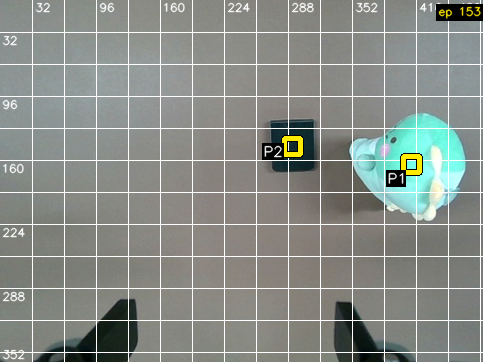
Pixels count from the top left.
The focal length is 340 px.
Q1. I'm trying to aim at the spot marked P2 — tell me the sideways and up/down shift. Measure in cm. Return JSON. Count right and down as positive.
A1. {"right_cm": 6.7, "down_cm": -8.1}

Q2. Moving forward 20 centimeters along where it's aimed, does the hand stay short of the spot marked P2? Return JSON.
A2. {"answer": true}

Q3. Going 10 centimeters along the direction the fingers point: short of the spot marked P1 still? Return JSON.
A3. {"answer": true}

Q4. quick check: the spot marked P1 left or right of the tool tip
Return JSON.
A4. {"answer": "right"}

